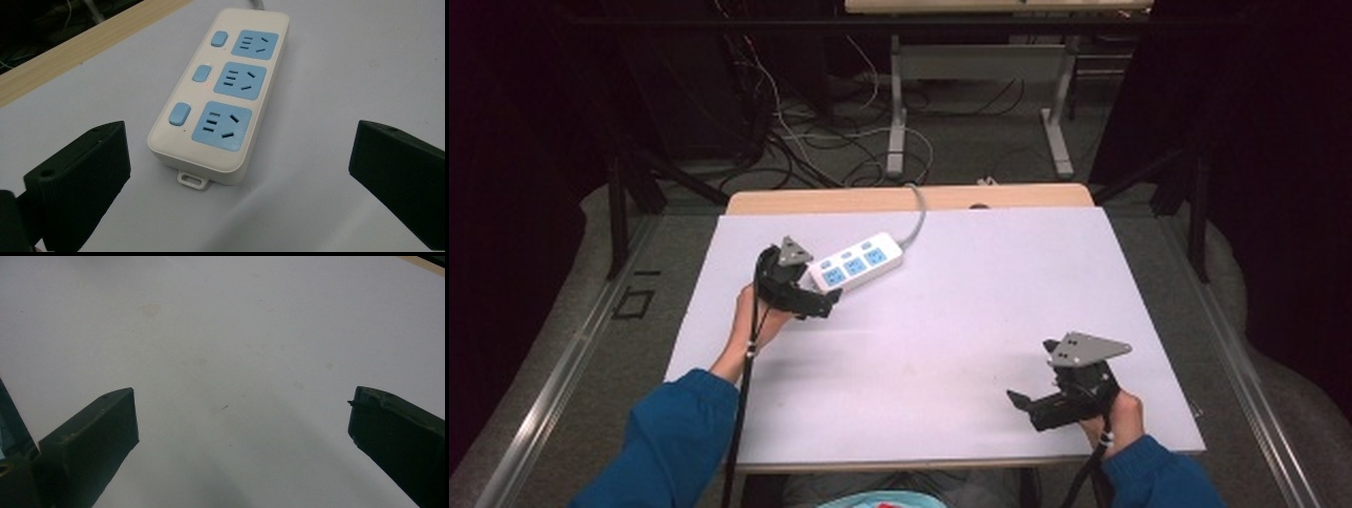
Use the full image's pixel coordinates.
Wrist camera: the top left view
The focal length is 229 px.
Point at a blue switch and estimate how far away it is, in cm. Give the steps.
Pixel: (180, 114)
Edge pixels: (174, 124), (185, 102)
Size in pixels = √((185 − 174)² + (124 − 102)²) = 25 px
Actual size ≈ 1.8 cm
Distance = focal length × actual size ÷ size in pixels = 229 × 1.8 ÷ 25 = 16.5 cm
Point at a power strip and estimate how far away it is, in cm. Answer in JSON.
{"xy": [220, 95], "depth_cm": 17.2}
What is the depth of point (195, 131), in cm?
15.8
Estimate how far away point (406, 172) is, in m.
0.071
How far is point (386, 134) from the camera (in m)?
0.077
